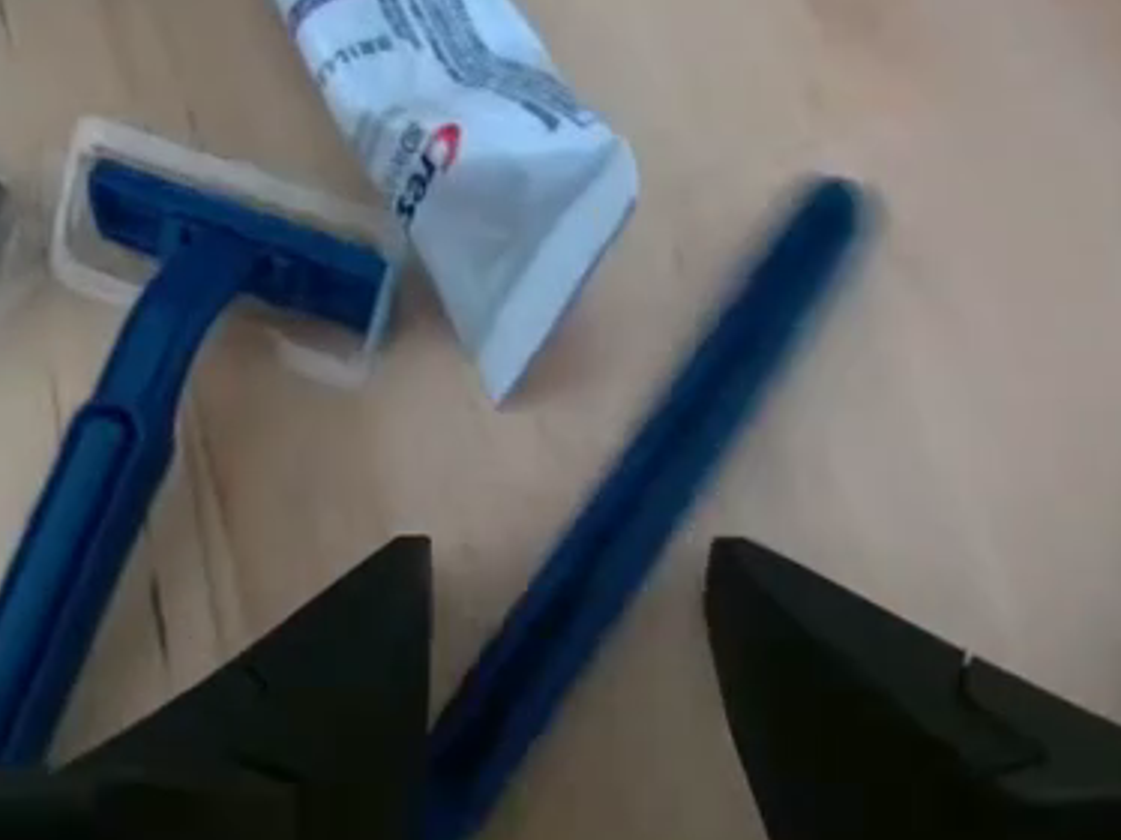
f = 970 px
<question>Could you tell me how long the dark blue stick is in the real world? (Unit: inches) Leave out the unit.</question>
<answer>3.7</answer>
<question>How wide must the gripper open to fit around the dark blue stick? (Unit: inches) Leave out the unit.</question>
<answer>0.4</answer>
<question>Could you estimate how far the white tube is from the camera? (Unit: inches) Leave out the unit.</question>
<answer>4.2</answer>
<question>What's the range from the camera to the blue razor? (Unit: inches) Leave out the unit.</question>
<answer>4.1</answer>
